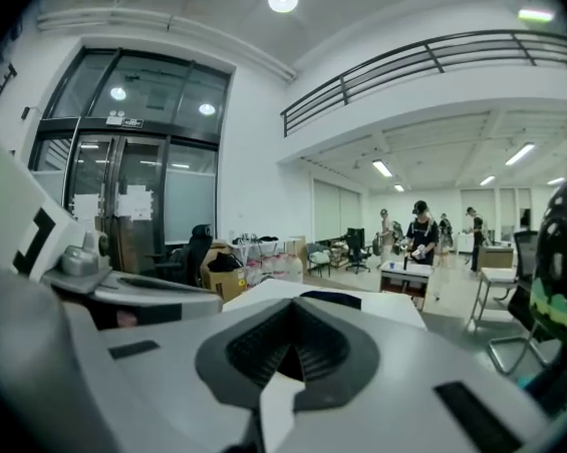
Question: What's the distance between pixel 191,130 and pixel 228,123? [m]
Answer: 0.66m

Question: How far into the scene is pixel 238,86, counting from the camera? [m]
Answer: 2.35m

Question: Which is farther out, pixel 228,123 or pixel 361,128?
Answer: Pixel 228,123

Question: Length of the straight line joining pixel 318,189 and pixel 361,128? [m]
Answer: 2.39m

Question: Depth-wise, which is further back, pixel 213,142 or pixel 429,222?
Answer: Pixel 213,142

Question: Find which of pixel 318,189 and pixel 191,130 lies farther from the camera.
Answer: Pixel 318,189

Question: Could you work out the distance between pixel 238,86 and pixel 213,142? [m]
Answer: 1.36m

